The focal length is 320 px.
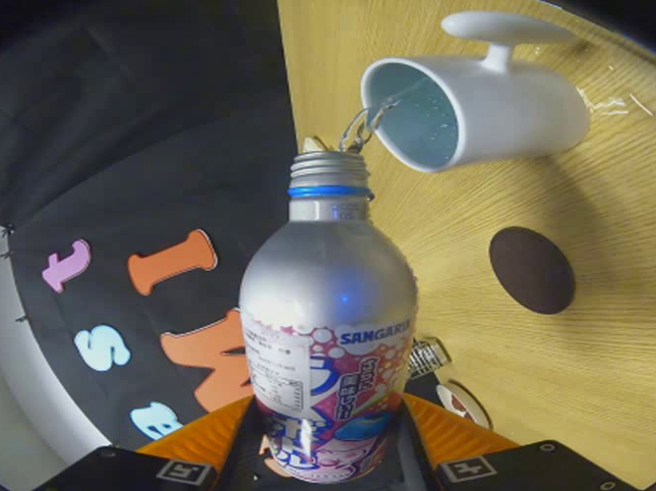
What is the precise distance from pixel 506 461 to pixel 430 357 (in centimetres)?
42.7

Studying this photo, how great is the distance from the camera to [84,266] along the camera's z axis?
2.359 feet

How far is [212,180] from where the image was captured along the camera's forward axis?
30.76 inches

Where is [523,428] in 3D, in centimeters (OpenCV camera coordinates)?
(25.4, 25.2, 28.6)

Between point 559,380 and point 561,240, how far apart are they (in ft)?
0.482

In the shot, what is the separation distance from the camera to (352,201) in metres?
0.104

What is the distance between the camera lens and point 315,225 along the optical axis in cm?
10.2

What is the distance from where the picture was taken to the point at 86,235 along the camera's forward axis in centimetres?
71.8

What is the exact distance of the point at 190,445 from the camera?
0.267 ft

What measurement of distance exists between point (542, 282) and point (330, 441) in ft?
0.586

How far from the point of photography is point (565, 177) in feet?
0.426

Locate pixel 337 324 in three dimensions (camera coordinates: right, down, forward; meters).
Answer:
(0.003, 0.026, 0.089)

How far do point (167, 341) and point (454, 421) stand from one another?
84.8cm

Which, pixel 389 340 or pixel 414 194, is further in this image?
pixel 414 194

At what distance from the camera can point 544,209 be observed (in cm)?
15.8

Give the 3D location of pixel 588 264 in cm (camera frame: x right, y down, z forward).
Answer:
(14.6, 0.6, 13.7)

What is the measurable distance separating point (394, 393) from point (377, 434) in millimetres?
24

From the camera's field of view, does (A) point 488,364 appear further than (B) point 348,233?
Yes

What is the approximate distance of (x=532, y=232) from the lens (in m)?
0.176

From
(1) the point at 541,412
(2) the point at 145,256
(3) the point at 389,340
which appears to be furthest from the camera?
(2) the point at 145,256

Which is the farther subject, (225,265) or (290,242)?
(225,265)

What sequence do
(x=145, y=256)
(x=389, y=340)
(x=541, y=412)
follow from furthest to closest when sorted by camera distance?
(x=145, y=256) > (x=541, y=412) > (x=389, y=340)

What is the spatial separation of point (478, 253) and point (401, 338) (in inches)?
7.40
